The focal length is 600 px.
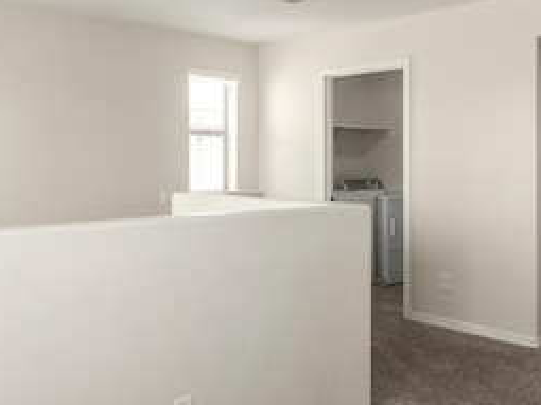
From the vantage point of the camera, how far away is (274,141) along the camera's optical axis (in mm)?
5940

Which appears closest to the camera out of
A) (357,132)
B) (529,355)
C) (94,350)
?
(94,350)

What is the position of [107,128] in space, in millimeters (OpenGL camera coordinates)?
(-1339, 614, -4793)

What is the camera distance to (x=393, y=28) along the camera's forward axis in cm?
495

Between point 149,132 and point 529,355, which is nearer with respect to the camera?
point 529,355

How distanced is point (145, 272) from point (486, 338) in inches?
127

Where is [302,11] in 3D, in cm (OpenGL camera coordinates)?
(23, 148, -460)

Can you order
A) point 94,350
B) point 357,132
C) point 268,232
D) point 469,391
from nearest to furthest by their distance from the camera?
point 94,350 < point 268,232 < point 469,391 < point 357,132

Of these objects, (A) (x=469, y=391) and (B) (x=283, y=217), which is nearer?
(B) (x=283, y=217)

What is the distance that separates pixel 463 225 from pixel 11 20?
3.66 m

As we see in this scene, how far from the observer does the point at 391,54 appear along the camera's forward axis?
4.97 meters

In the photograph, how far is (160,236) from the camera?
2.16m

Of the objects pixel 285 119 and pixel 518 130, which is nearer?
pixel 518 130

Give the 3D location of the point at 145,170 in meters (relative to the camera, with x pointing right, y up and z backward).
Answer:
(-1.08, 0.28, -5.09)

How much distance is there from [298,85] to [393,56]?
3.46 feet

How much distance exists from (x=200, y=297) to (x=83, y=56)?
301 cm

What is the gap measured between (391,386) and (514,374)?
82 centimetres

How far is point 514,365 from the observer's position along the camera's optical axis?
157 inches

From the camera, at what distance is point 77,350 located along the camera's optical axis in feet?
6.48

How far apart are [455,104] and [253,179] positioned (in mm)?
2189

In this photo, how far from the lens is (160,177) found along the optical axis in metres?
5.21

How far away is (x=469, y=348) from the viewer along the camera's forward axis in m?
4.31

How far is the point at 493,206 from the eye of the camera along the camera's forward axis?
4.49 metres
